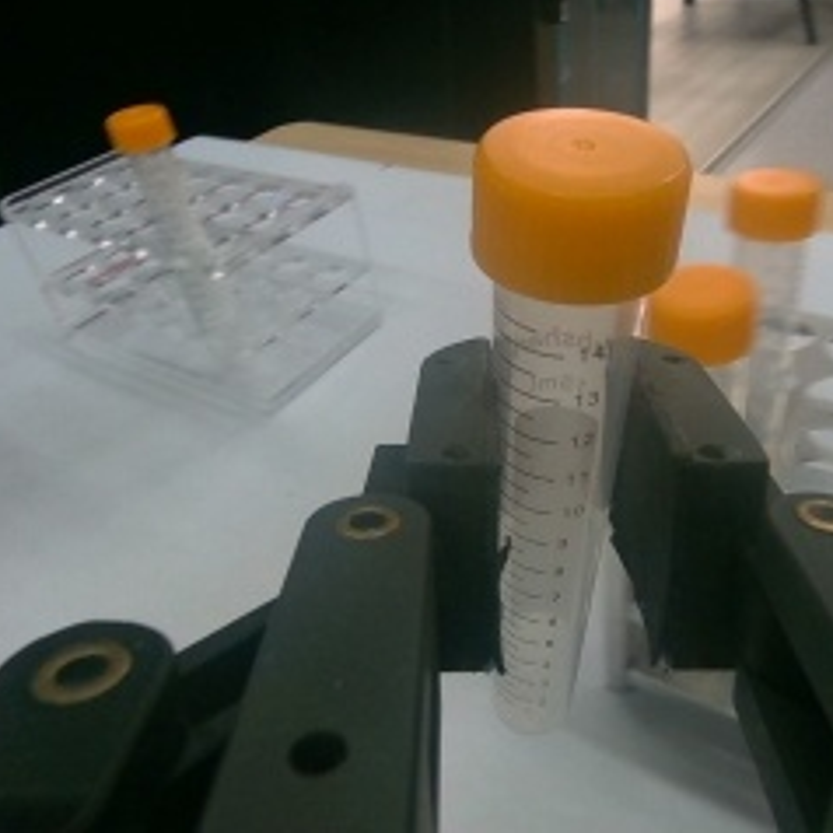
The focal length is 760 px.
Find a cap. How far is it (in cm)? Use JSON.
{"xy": [775, 197], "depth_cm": 17.1}
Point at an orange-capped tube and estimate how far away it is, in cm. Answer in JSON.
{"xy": [579, 169], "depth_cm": 6.2}
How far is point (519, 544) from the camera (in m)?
0.093
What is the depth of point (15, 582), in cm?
26.9
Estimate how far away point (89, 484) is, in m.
0.306
